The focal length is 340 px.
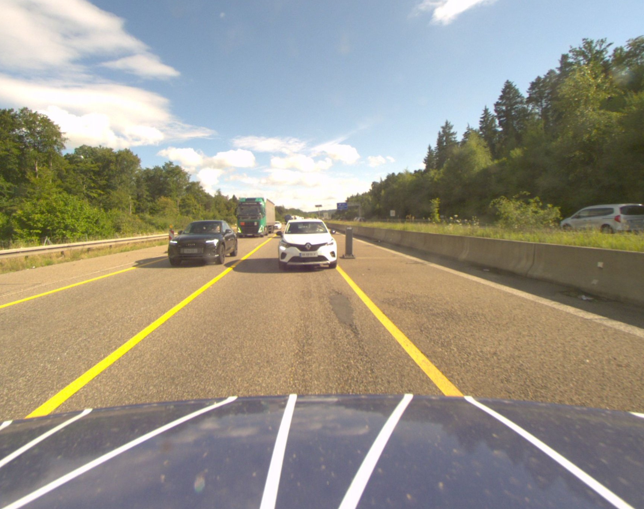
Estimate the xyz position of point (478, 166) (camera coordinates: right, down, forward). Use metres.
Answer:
(24.64, -14.30, 56.01)

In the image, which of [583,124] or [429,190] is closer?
[583,124]

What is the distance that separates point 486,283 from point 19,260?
15299 mm

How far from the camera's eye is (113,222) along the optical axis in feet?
112

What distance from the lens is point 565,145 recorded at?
115 feet

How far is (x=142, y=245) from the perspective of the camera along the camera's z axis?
21482 mm

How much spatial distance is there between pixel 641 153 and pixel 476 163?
28.8 meters

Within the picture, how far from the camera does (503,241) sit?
10597 mm

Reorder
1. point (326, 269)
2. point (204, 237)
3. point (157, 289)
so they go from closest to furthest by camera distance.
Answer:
point (157, 289) < point (326, 269) < point (204, 237)

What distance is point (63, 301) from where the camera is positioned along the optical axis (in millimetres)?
7136

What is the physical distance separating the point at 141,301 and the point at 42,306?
1953 millimetres

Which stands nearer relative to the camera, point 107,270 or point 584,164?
point 107,270

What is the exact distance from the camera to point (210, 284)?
8.96 m

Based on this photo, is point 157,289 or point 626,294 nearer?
point 626,294

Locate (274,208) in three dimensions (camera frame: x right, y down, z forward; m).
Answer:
(-6.47, -6.09, 43.95)

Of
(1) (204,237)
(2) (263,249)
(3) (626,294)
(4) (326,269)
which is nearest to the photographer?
(3) (626,294)

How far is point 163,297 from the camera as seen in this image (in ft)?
24.7

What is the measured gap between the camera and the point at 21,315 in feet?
20.0

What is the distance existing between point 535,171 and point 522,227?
3699cm

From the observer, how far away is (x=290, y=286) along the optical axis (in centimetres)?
861

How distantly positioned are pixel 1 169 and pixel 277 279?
75.3 metres

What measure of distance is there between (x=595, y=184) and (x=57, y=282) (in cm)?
4237

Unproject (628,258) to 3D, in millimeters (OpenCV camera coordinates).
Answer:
(5338, 24, 6557)
